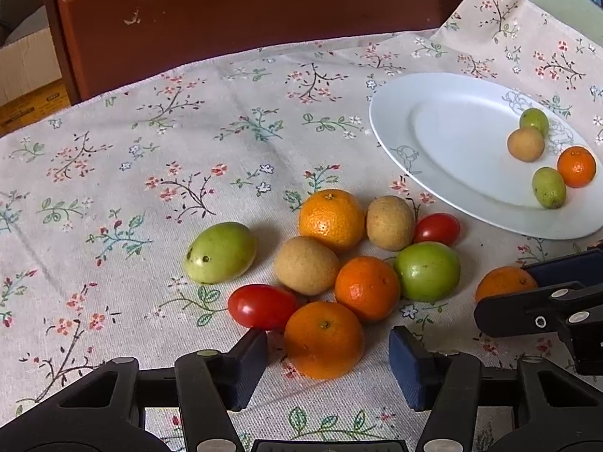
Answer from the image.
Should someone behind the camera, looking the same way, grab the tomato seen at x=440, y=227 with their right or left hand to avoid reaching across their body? Right.
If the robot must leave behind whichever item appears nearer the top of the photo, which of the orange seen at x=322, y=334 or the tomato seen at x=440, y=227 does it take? The orange.
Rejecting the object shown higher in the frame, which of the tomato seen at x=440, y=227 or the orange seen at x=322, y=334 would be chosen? The orange.
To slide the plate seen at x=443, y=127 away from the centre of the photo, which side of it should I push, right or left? Left.
